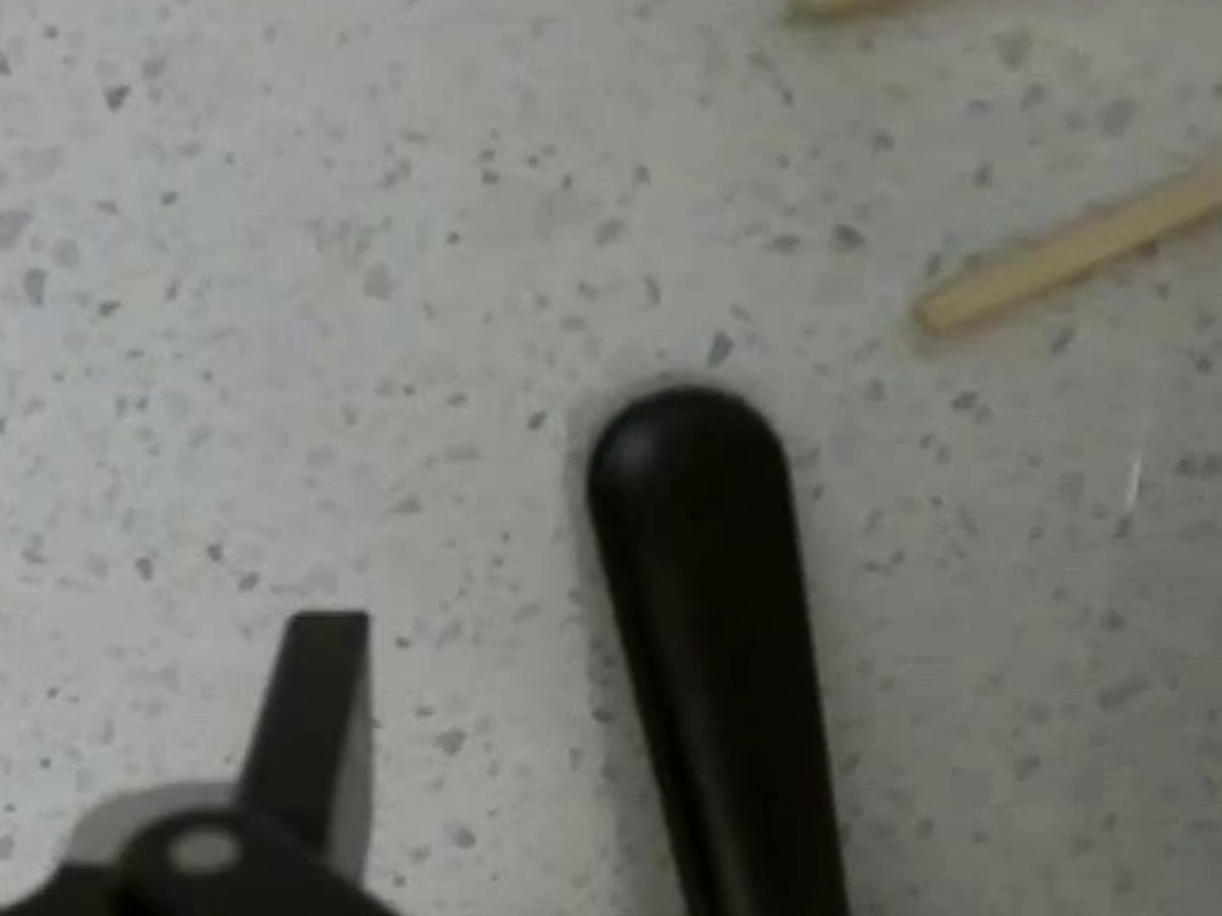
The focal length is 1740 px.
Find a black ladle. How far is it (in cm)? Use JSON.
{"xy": [739, 720], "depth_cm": 21.5}
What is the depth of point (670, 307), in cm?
20.6
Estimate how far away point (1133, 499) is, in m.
0.217
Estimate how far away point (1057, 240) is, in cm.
20.0
